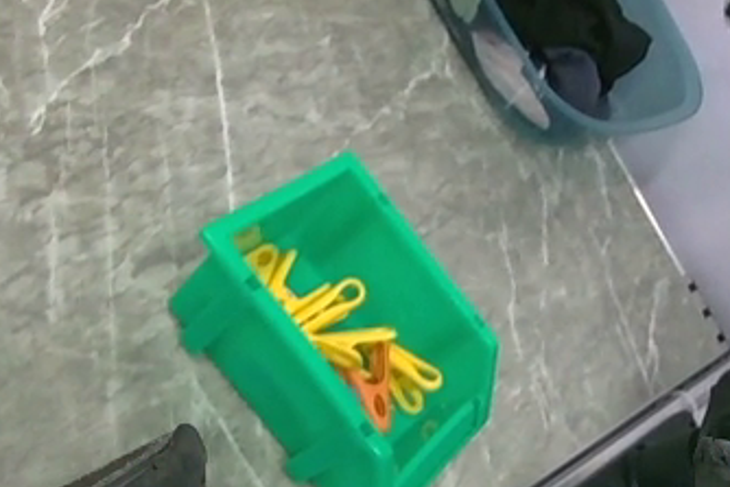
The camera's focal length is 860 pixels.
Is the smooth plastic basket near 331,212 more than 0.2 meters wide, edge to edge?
No.

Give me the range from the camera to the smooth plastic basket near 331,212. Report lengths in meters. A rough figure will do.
I'd estimate 0.50 meters.

